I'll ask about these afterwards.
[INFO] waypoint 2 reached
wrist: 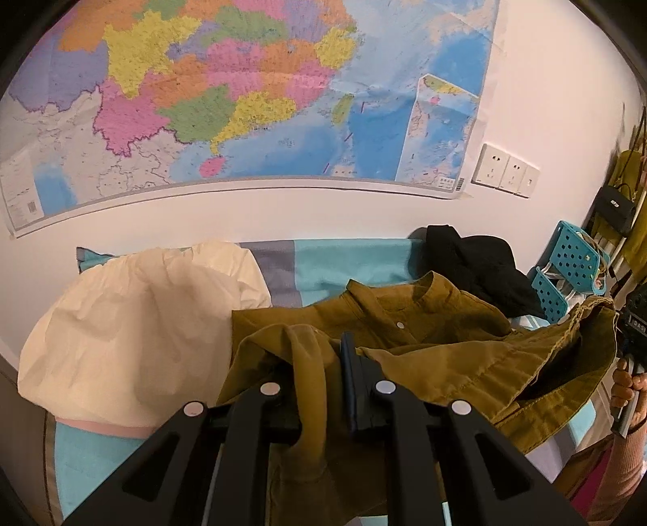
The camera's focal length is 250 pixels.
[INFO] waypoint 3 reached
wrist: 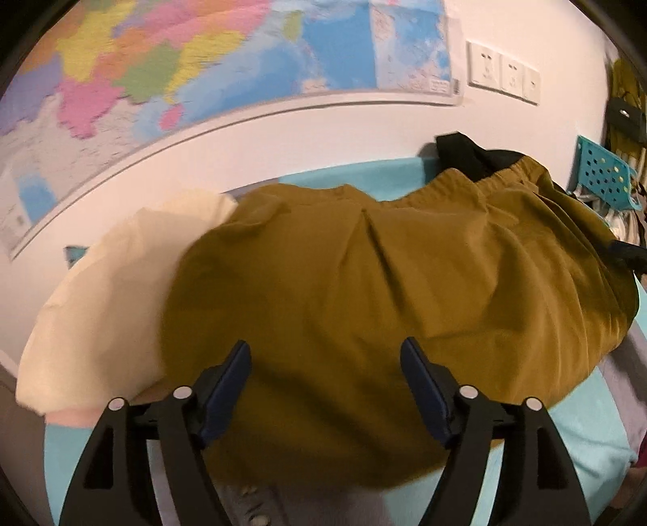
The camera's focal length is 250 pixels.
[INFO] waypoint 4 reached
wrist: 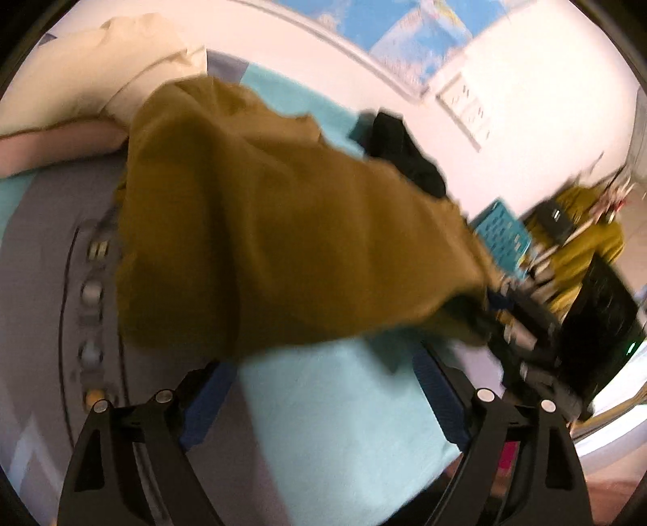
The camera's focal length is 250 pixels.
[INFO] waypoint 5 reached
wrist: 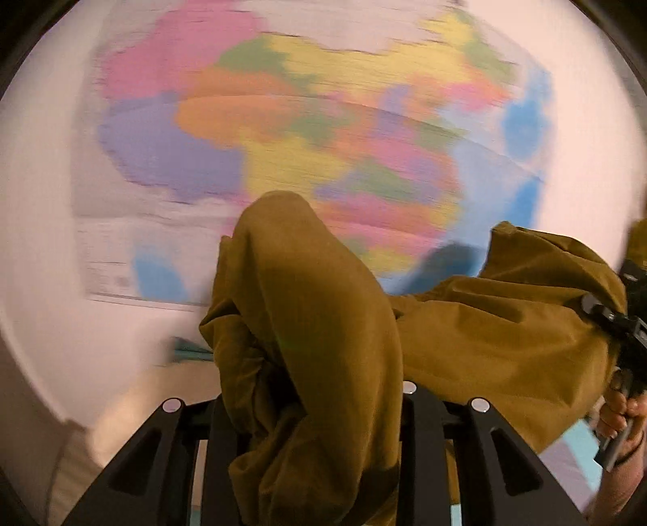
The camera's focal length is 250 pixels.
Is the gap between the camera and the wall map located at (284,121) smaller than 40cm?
yes
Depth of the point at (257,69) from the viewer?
23.5cm
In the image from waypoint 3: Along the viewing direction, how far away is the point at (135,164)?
25.1cm
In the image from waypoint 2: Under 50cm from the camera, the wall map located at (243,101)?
yes
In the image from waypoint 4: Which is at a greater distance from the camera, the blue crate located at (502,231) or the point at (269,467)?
the blue crate located at (502,231)
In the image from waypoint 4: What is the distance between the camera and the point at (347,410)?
16.4cm
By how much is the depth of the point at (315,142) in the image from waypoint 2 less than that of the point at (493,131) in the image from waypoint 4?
12.5cm
